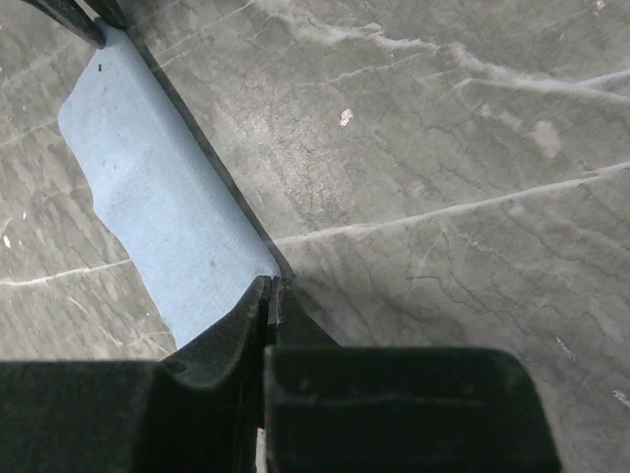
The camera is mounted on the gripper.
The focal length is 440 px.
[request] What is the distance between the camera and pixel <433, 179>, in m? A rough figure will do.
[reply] 0.12
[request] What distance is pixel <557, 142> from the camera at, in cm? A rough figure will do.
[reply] 11
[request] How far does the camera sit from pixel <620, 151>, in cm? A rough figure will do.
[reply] 10
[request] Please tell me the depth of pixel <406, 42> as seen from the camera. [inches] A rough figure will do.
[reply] 5
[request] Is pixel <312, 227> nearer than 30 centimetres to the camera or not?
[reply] yes
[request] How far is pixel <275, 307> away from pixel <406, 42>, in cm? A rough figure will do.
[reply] 8
